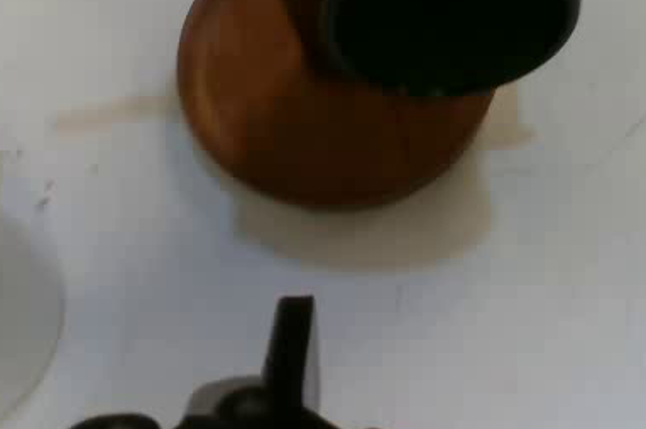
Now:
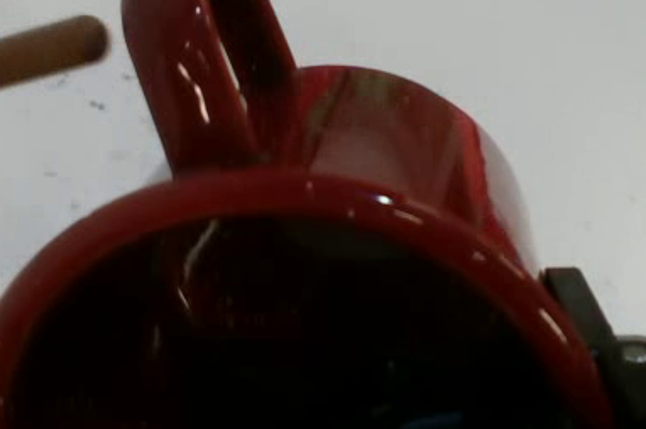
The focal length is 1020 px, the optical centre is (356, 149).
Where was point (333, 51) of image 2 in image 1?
out of view
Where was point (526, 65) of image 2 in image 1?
out of view
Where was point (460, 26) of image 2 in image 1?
out of view
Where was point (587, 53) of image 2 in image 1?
out of view
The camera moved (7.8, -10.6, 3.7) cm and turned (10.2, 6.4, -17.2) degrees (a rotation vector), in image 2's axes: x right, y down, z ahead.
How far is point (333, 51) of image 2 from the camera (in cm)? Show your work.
Same point in image 1: out of view, so can't triangulate
Depth by eye ≈ 58.3 cm
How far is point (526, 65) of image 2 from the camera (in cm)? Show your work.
Same point in image 1: out of view, so can't triangulate
Depth by eye ≈ 58.6 cm
